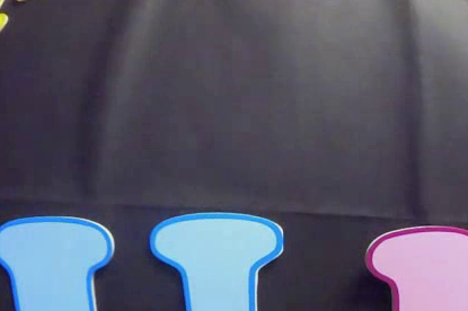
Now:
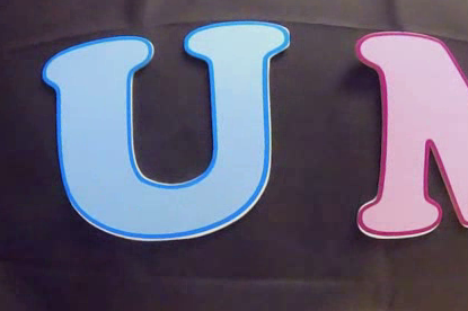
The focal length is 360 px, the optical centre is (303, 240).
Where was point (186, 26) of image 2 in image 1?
[152, 212]
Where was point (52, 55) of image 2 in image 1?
[0, 224]
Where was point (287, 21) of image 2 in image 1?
[280, 213]
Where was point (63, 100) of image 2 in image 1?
[18, 287]
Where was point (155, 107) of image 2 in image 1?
out of view
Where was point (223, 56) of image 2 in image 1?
[200, 268]
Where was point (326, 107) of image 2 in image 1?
out of view
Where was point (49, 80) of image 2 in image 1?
out of view
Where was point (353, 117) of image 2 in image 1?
out of view
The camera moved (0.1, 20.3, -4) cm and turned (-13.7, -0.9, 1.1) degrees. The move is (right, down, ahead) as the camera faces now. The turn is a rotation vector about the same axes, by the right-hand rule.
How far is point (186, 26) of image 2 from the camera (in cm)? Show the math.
Same point in image 1: (152, 212)
Lens distortion: too large to triangulate
Estimated depth ≈ 36.4 cm
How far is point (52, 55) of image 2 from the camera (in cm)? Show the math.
Same point in image 1: (0, 224)
Lens distortion: too large to triangulate
Estimated depth ≈ 34.5 cm
